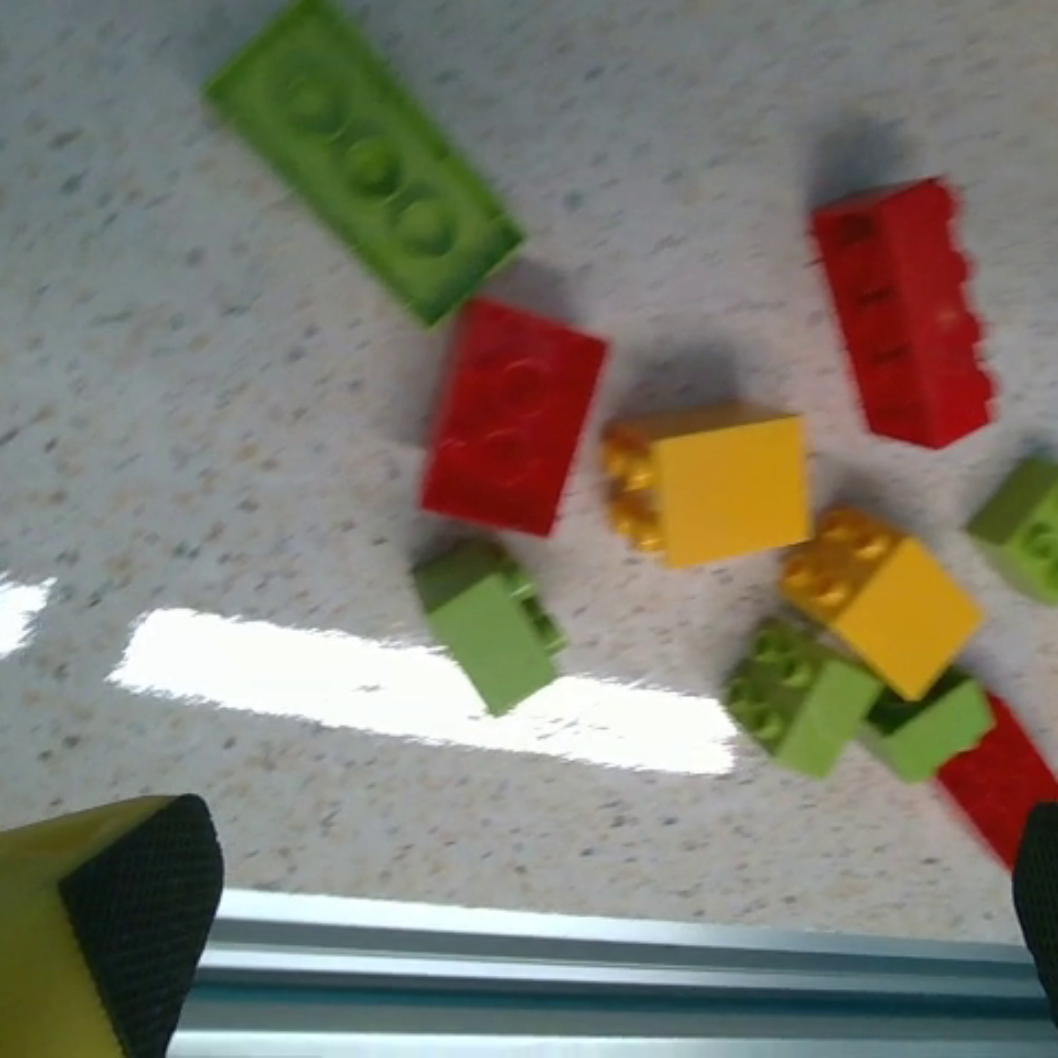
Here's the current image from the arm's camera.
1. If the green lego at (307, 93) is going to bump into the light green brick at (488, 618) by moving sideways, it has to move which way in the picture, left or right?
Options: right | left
right
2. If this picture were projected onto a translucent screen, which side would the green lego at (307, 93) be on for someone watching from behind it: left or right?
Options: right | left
right
